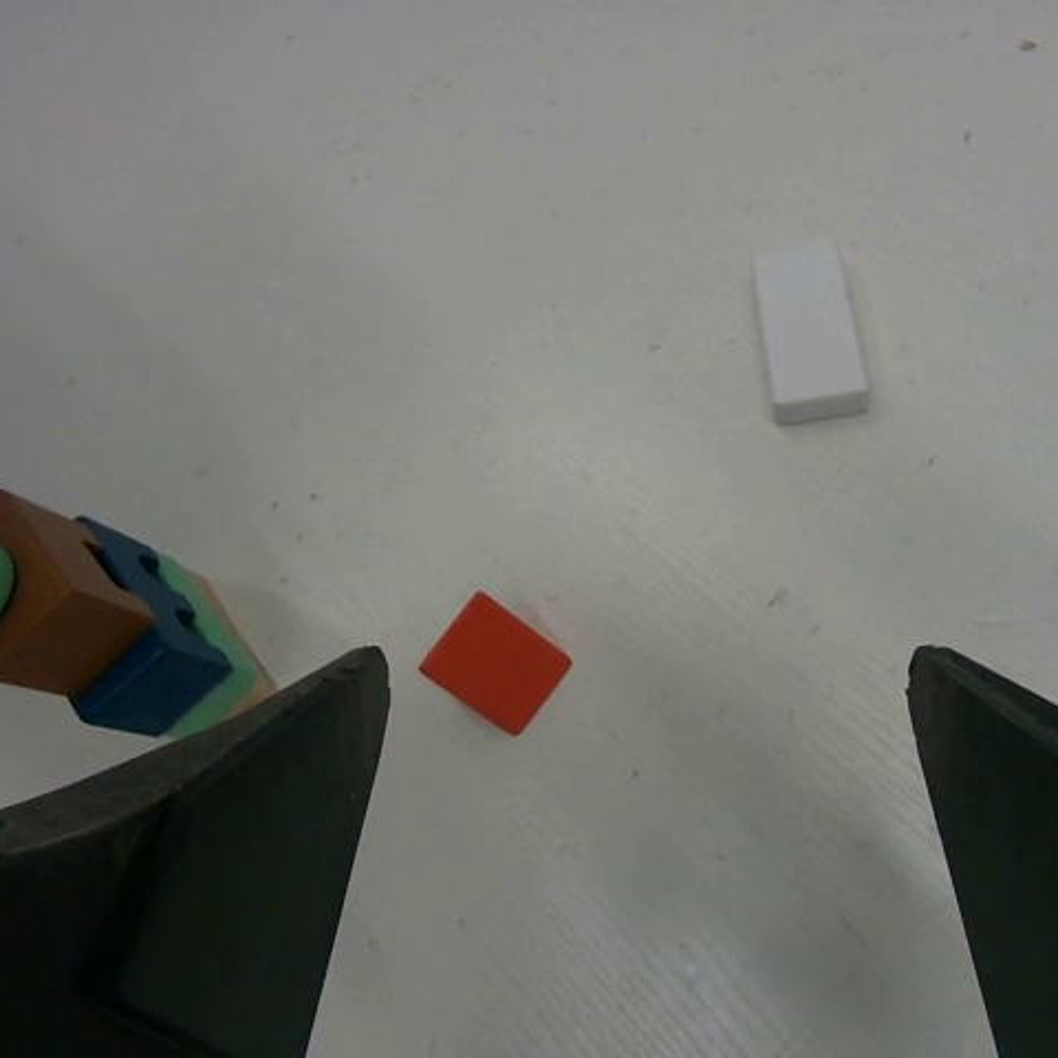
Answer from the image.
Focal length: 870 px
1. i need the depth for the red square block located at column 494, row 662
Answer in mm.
260 mm
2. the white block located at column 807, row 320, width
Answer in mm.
28 mm
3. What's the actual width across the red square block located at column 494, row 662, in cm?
3.7 cm
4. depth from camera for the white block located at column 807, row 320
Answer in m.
0.286 m
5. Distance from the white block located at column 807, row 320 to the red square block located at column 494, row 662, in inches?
5.9 in
